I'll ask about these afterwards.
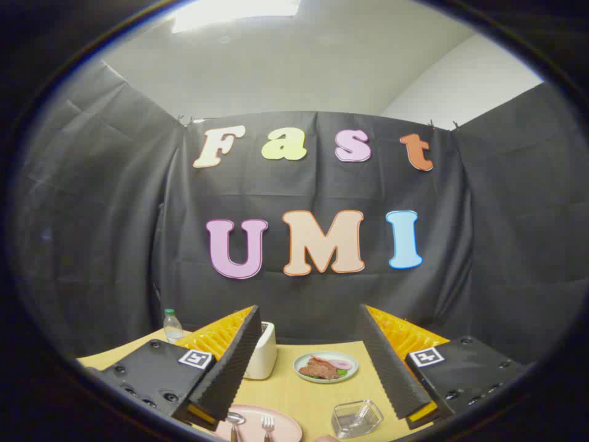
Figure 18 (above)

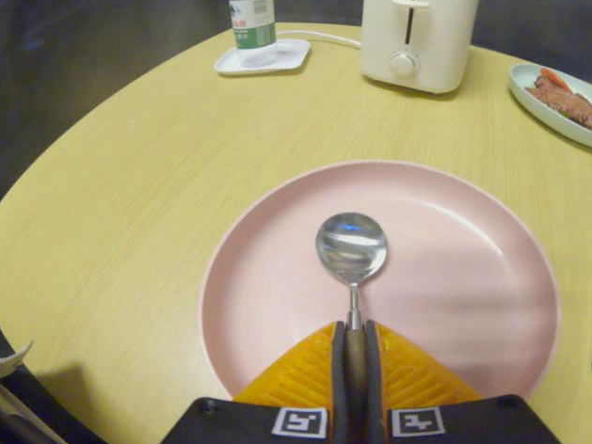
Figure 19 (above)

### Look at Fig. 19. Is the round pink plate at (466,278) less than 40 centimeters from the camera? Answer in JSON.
{"estimate": true}

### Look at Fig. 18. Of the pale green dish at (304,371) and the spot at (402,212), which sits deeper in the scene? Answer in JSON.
{"estimate": "spot at (402,212)"}

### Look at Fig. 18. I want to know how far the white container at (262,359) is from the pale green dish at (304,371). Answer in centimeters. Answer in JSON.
{"estimate_cm": 14.9}

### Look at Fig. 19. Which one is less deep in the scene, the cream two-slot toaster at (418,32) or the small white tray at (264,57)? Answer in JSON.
{"estimate": "cream two-slot toaster"}

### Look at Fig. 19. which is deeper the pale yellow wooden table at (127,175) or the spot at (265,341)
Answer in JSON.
{"estimate": "pale yellow wooden table at (127,175)"}

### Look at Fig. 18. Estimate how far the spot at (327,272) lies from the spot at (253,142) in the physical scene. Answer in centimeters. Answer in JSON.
{"estimate_cm": 90.6}

